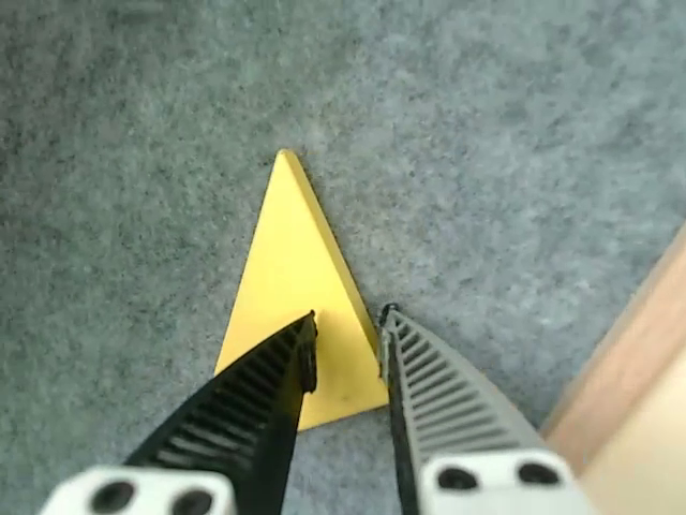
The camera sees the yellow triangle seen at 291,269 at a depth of 107 mm.
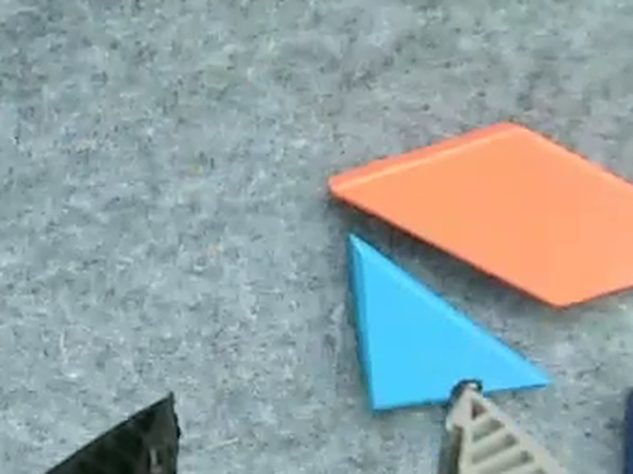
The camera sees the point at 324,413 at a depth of 171 mm.
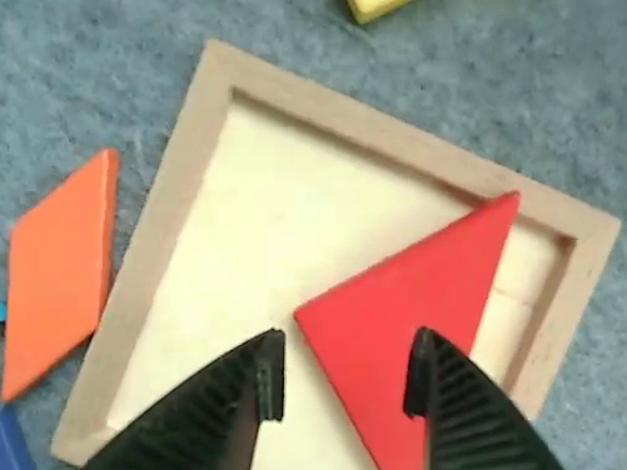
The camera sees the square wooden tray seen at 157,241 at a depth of 154 mm.
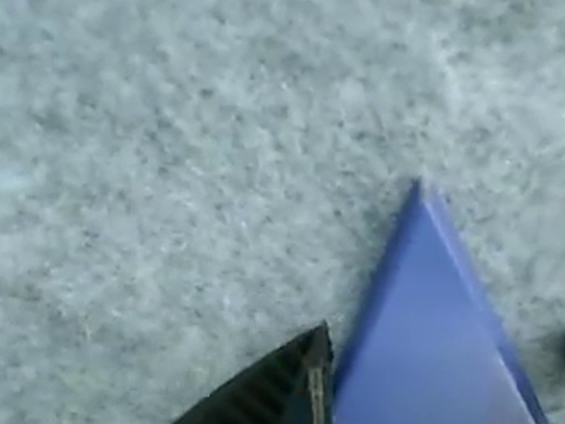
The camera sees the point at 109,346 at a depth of 131 mm.
